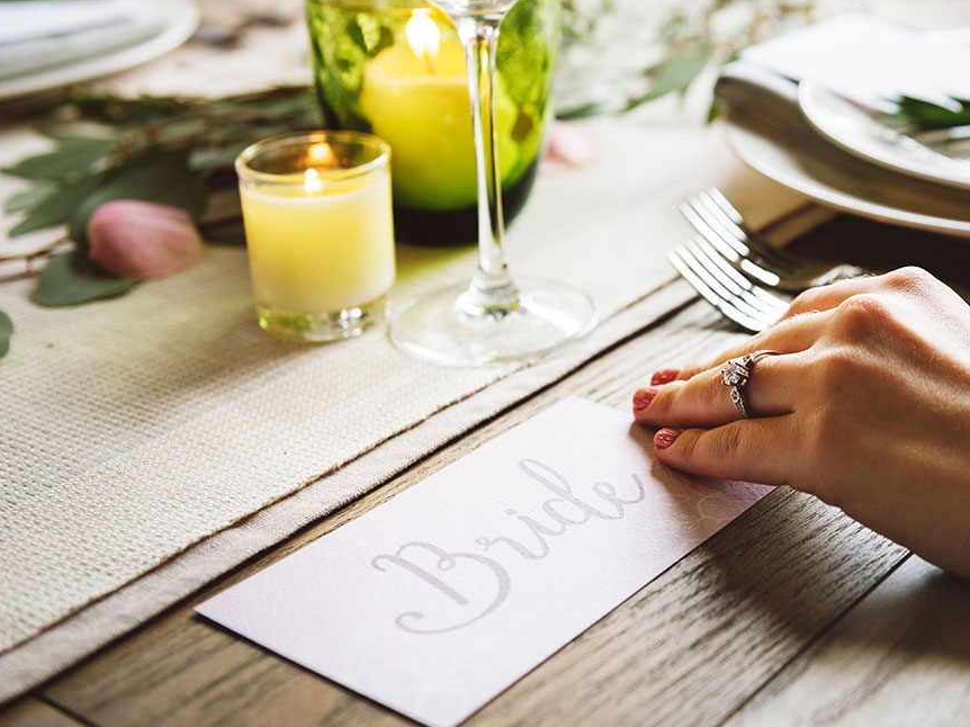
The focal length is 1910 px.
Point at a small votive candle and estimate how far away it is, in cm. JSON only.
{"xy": [319, 233], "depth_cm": 63.5}
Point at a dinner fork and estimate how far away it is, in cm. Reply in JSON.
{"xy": [788, 270], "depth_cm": 68.0}
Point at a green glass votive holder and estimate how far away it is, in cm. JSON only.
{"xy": [428, 91], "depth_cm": 69.6}
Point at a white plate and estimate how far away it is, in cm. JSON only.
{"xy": [963, 208], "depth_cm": 70.0}
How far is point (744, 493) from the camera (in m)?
0.566
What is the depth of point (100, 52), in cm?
86.9
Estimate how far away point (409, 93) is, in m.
0.695
